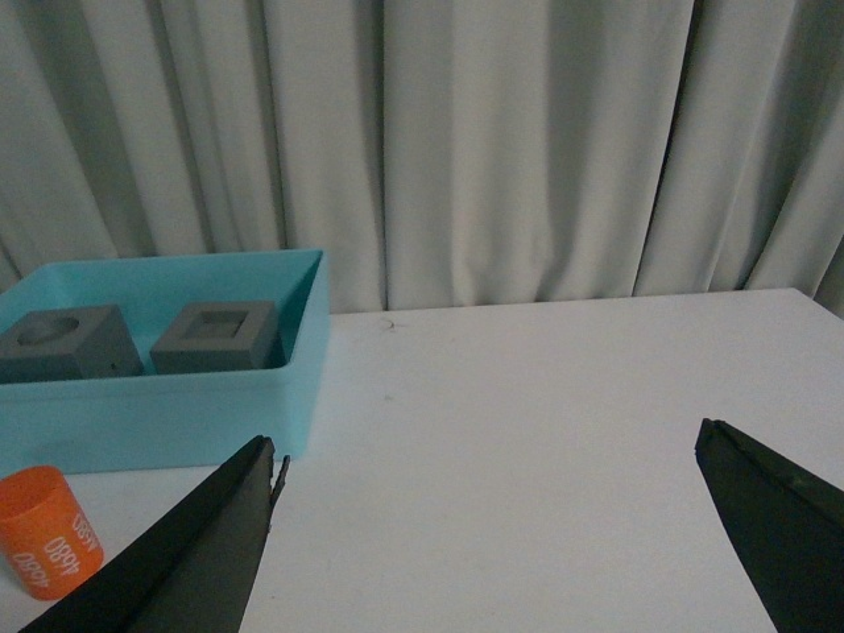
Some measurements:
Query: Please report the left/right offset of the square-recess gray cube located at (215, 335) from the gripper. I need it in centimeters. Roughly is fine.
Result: Left by 20 cm.
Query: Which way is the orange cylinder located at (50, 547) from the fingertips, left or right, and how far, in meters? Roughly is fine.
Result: Left by 0.25 m.
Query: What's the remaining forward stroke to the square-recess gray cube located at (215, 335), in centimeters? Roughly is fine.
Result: 34 cm.
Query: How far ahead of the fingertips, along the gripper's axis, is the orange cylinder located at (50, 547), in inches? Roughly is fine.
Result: 6 in.
